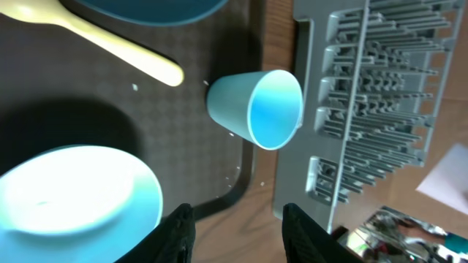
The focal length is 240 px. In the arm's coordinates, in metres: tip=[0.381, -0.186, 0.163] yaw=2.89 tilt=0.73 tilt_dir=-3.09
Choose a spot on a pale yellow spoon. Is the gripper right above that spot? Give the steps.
Pale yellow spoon: pixel (33, 11)
Where the gripper would land: (116, 133)
Gap right in the image ≈ -0.044 m
Gap up in the image ≈ 0.095 m
Image right, in the arm's axes = (cos(yaw), sin(yaw)) = (cos(2.89), sin(2.89)) = (-0.969, 0.249)
Image up, in the arm's axes = (-sin(yaw), cos(yaw)) = (-0.249, -0.969)
Move = gap right × image right + gap up × image up = -0.044 × (-0.969, 0.249) + 0.095 × (-0.249, -0.969) = (0.019, -0.103) m
Goal = tip + move = (0.381, -0.186) + (0.019, -0.103) = (0.400, -0.289) m
Length of the move = √(0.019² + (-0.103)²) = 0.105 m
Lined up (within 0.02 m)? 0.105 ≥ 0.02, so no
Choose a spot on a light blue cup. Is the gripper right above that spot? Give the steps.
Light blue cup: pixel (267, 104)
Where the gripper would land: (116, 133)
Gap right in the image ≈ 0.149 m
Gap up in the image ≈ 0.020 m
Image right, in the arm's axes = (cos(yaw), sin(yaw)) = (cos(2.89), sin(2.89)) = (-0.969, 0.249)
Image up, in the arm's axes = (-sin(yaw), cos(yaw)) = (-0.249, -0.969)
Move = gap right × image right + gap up × image up = 0.149 × (-0.969, 0.249) + 0.020 × (-0.249, -0.969) = (-0.149, 0.018) m
Goal = tip + move = (0.381, -0.186) + (-0.149, 0.018) = (0.232, -0.168) m
Length of the move = √((-0.149)² + 0.018²) = 0.150 m
Lined up (within 0.02 m)? 0.150 ≥ 0.02, so no
